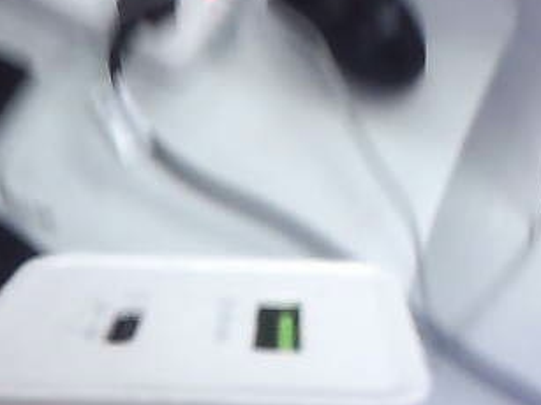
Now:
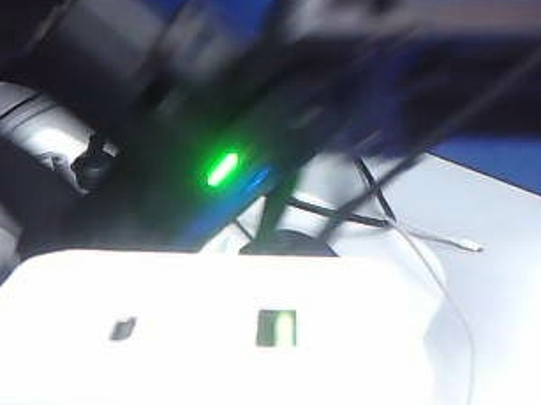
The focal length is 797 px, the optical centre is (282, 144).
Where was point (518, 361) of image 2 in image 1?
out of view
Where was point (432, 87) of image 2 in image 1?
moved
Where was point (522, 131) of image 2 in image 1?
moved
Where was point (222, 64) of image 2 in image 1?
out of view
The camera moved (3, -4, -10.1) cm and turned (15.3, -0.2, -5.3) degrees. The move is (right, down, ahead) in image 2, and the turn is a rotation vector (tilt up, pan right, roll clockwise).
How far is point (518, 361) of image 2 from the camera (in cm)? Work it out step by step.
In image 1: out of view, so can't triangulate
Estimated depth ~ 64.2 cm
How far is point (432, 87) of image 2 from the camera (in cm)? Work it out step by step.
In image 1: it moved, so can't triangulate
Estimated depth ~ 27.2 cm
